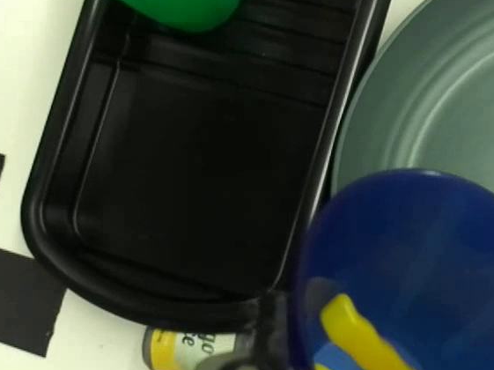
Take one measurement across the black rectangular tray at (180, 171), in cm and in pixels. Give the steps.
Real size: about 14.5 cm
Edge pixels: (67, 56), (333, 142)
Size in pixels = sqrt((333 - 67)^2 + (142 - 56)^2) = 280 px
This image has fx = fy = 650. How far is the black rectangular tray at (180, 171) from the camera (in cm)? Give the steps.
Depth = focal length * real size / size in pixels = 650 * 14.5 / 280 = 33.7 cm
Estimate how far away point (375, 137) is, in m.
0.32
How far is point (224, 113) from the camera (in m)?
0.34
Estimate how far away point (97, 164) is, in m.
0.35
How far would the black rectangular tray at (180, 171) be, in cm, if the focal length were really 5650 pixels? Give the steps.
Depth = focal length * real size / size in pixels = 5650 * 14.5 / 280 = 292.6 cm
